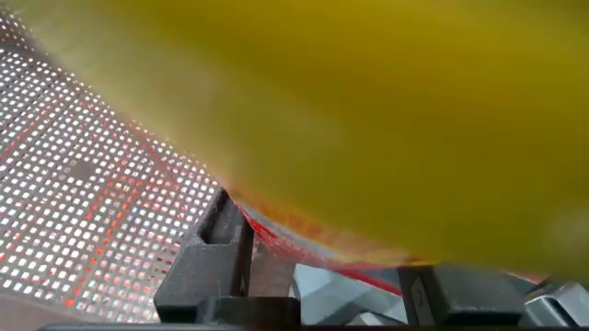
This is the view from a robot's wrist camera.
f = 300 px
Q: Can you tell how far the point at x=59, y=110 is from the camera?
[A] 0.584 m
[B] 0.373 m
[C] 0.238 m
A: B
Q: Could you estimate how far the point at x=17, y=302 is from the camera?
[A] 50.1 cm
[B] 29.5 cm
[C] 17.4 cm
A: B
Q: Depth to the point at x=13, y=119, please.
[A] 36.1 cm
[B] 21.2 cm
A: A
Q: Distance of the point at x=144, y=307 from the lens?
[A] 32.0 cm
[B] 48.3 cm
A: A
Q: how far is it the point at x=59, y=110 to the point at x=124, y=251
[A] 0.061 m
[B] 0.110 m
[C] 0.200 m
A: C
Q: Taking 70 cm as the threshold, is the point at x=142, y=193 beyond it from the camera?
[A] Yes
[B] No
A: B
